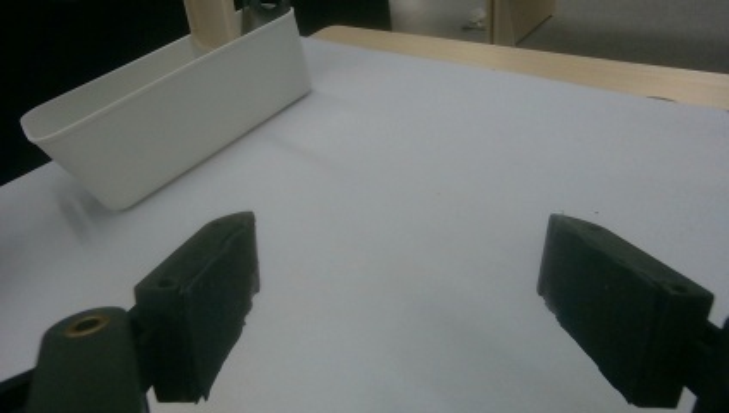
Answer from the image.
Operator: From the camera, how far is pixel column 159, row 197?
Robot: 37.3 centimeters
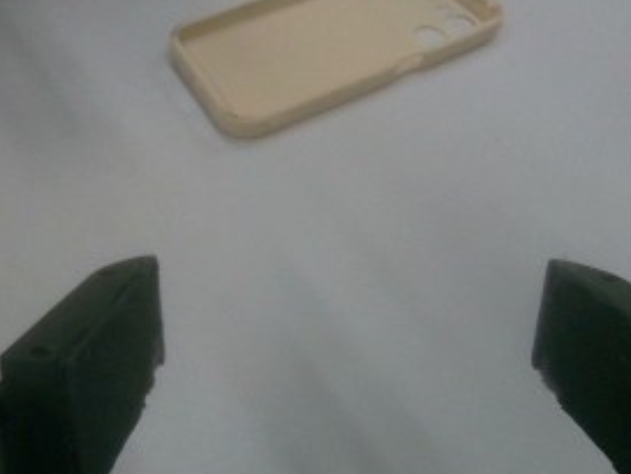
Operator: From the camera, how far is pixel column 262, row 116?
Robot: 22.6 centimeters
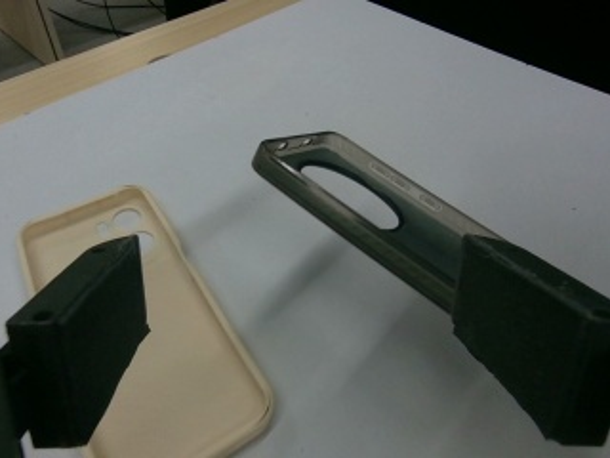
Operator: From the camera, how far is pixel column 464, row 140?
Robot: 35.0 centimeters
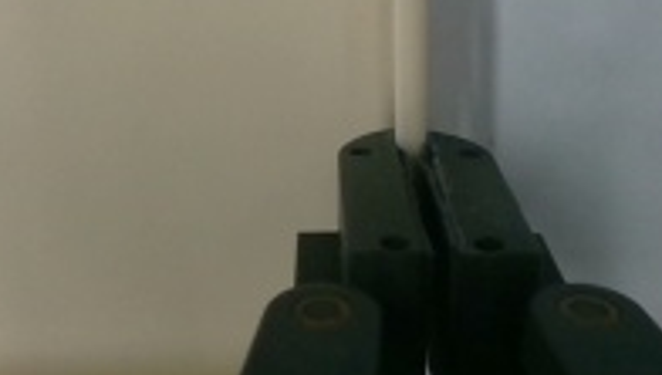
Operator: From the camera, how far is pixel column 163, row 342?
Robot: 10.9 centimeters
